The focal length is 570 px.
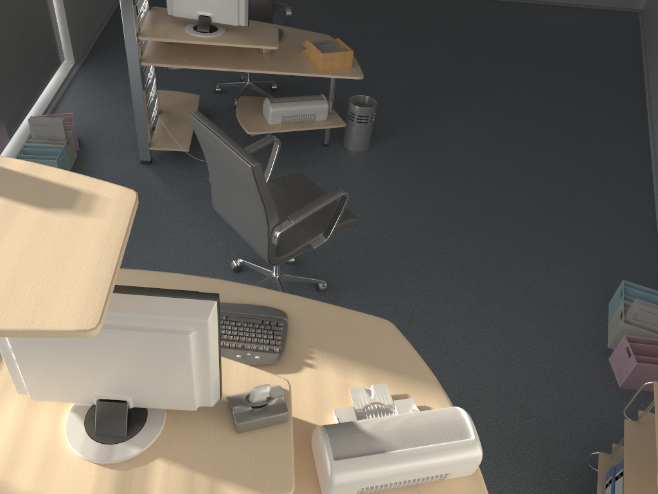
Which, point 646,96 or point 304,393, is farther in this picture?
point 646,96

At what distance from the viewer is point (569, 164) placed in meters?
4.57

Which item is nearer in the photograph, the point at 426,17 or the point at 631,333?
the point at 631,333

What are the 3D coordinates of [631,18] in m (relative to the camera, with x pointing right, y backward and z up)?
(4.17, -7.87, 3.14)

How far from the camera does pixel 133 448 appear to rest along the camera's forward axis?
4.61 ft

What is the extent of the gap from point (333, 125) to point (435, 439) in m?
2.90

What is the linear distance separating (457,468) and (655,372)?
5.77 ft

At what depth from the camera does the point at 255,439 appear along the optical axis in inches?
57.9

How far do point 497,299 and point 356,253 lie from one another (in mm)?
863

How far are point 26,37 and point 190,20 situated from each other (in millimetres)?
1327

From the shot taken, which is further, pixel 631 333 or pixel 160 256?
pixel 160 256

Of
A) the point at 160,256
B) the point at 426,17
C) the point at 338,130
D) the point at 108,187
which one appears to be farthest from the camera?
the point at 426,17

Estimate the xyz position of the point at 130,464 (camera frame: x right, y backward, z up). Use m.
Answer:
(-0.48, -1.39, -0.53)

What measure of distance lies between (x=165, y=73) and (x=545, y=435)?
4227 mm

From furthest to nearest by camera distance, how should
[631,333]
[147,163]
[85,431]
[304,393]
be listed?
1. [147,163]
2. [631,333]
3. [304,393]
4. [85,431]

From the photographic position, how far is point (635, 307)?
2.92m

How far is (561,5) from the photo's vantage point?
26.3 ft

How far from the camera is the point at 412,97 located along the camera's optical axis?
5.22 metres

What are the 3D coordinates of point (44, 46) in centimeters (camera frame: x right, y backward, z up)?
(-220, -440, 155)

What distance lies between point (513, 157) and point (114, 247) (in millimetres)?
3999

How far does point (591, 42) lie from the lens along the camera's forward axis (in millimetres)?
6917

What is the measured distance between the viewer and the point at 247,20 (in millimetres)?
3539

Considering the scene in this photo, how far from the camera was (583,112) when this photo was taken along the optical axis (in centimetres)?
536
